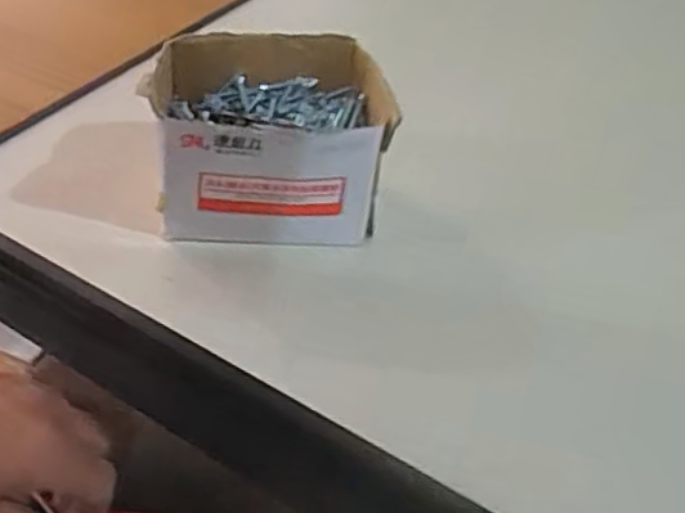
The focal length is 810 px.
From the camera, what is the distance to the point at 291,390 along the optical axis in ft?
1.200

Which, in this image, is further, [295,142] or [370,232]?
[370,232]

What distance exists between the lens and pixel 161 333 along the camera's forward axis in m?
0.382

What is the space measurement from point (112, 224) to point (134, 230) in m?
0.014

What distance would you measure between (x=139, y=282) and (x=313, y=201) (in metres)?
0.100

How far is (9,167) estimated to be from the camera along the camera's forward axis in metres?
0.464

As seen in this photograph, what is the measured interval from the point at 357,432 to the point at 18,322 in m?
0.215

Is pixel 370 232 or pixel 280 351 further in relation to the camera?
pixel 370 232

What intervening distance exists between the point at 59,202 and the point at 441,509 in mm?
261

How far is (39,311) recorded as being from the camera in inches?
16.85

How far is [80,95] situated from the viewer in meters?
0.525

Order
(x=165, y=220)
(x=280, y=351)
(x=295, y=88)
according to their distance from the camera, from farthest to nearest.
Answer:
(x=295, y=88) > (x=165, y=220) > (x=280, y=351)

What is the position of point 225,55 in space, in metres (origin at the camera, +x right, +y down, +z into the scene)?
(-0.068, -0.118, 0.461)

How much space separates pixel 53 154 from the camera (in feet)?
1.570

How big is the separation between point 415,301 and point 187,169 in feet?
0.436

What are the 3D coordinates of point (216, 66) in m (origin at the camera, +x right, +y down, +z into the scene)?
(-0.074, -0.113, 0.465)

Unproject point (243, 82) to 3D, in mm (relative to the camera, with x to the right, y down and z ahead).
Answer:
(-58, -103, 469)

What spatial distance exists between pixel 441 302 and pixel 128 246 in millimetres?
165

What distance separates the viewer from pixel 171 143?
1.291ft

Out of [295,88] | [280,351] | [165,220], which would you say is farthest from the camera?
[295,88]

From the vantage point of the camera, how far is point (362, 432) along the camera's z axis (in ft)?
1.164

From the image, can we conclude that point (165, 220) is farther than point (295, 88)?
No

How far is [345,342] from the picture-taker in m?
0.391
